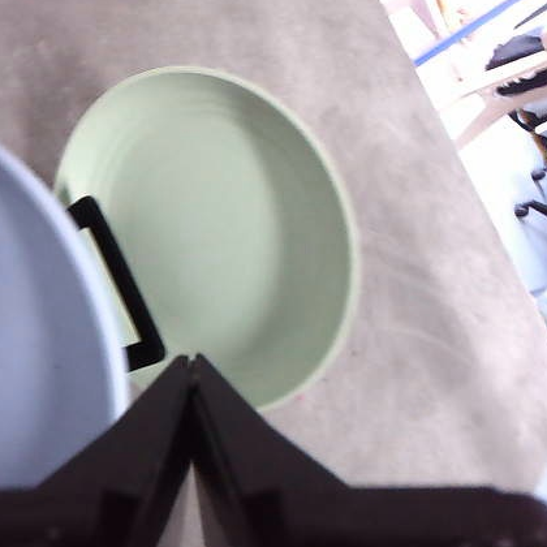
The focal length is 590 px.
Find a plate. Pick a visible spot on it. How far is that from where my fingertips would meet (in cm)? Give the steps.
Where the fingertips would meet: at (194, 396), depth ≈ 12.3 cm
Plate: at (215, 188), depth ≈ 33.7 cm
Forward = object depth - fingertip depth = 33.7 - 12.3 = 21.4 cm
Right of the fingertips ≈ 1.4 cm
Down from the fingertips ≈ -6.8 cm
Straight-line distance = sqrt(forward^2 + right^2 + down^2) = sqrt(21.4^2 + 1.4^2 + (-6.8)^2) = 22.5 cm
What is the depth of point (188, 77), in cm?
30.9
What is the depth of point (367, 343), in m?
0.570
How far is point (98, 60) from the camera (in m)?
0.490
